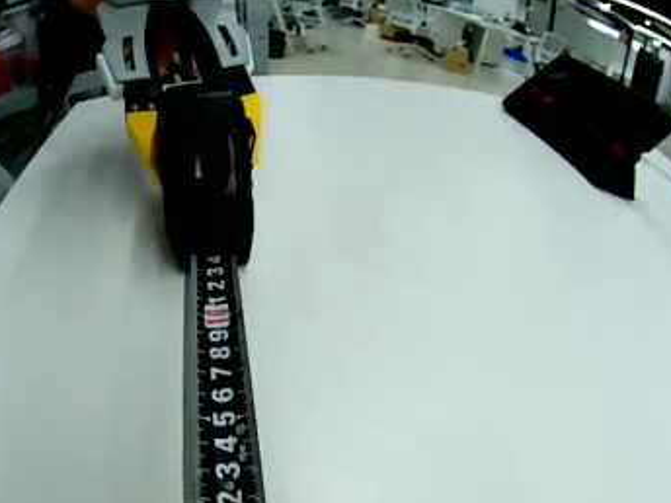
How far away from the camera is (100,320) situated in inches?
6.57

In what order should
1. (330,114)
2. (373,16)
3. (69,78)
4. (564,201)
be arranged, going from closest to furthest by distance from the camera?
(564,201)
(330,114)
(69,78)
(373,16)

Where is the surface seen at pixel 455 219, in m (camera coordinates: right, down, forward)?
(0.082, -0.023, 0.272)

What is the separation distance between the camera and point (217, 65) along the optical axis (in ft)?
0.748

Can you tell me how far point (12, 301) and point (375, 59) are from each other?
12.125 feet

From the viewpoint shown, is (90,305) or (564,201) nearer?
(90,305)

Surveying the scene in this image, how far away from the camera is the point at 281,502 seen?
0.120m

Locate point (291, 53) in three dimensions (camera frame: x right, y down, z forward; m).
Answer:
(-0.284, -1.737, 3.313)

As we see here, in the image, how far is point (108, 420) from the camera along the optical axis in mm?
131

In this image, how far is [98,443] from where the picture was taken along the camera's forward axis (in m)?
0.122

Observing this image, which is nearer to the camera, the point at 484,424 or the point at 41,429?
the point at 41,429

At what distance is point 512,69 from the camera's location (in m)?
3.716

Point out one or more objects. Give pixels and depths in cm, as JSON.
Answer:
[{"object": "narrow dark blade", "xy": [219, 414], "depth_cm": 12.8}]

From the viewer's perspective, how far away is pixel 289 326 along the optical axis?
18.1cm

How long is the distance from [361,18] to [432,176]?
4.903 m

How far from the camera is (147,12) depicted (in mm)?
214

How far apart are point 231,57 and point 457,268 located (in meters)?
0.184

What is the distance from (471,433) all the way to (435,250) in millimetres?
115
